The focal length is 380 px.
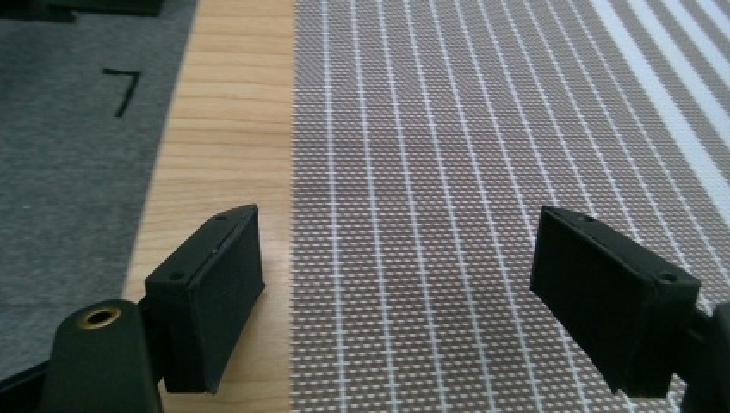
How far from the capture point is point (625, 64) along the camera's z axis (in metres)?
0.17

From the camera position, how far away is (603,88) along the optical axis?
0.16 meters

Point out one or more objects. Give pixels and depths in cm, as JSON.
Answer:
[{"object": "placemat", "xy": [465, 172], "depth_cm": 13.2}]

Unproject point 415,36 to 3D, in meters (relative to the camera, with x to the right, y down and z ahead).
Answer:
(0.022, -0.075, 0.164)

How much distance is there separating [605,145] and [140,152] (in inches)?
38.40

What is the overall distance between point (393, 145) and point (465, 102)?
0.125 ft

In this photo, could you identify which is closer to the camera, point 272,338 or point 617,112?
point 272,338

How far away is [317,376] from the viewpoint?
0.10 metres

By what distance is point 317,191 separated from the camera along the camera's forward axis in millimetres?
122

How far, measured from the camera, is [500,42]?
16.9 centimetres

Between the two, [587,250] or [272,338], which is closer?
[587,250]

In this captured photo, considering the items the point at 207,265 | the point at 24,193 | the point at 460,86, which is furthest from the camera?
the point at 24,193

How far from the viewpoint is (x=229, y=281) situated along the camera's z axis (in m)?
0.07

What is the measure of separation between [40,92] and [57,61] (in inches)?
4.54

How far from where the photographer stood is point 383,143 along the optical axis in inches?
5.29

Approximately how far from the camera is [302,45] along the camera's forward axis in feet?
0.50

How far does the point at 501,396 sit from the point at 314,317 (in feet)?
0.18

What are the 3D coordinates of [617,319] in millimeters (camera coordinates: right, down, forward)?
(47, 21, 69)
